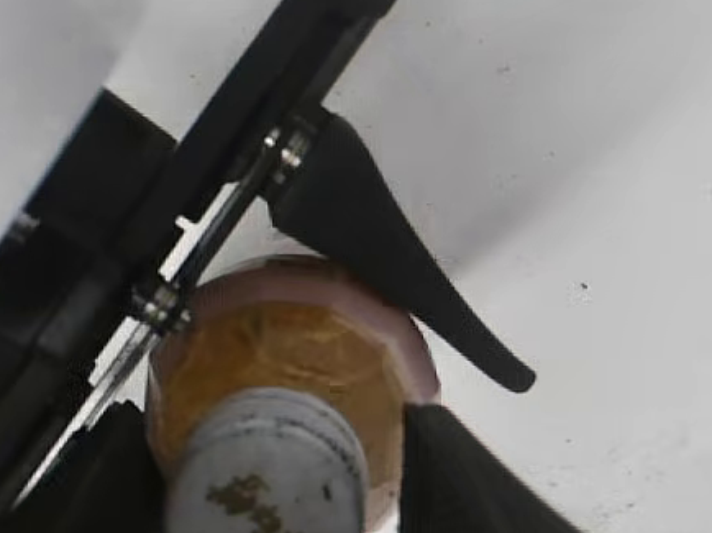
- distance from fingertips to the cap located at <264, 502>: 0.8 cm.
